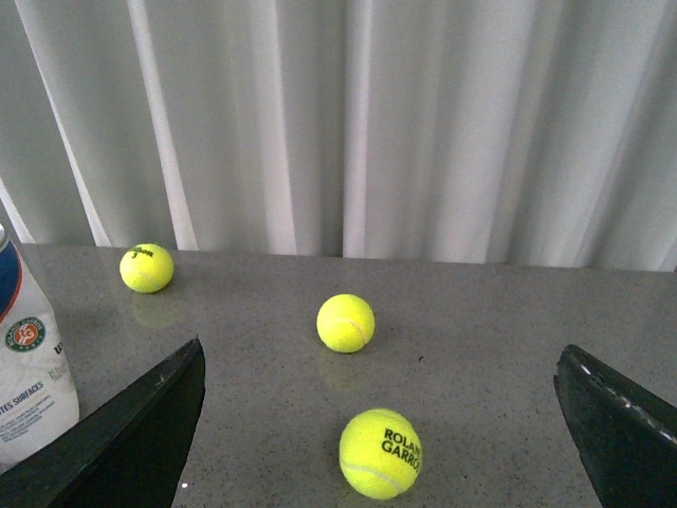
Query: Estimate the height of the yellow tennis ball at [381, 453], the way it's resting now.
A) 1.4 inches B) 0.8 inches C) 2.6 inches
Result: C)
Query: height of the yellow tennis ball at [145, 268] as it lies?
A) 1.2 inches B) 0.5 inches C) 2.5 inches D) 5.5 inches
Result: C)
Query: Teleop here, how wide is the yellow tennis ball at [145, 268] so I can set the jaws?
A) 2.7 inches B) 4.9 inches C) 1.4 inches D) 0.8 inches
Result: A)
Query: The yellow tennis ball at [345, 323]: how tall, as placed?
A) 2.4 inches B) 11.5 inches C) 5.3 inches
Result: A)
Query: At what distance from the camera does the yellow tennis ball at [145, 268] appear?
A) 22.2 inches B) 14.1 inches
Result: A)
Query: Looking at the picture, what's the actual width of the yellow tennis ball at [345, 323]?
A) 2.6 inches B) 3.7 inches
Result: A)
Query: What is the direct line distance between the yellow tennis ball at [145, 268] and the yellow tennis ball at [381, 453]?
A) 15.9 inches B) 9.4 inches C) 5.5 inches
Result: A)
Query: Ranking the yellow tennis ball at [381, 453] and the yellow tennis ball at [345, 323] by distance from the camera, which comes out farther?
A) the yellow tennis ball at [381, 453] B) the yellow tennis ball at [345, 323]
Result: B)
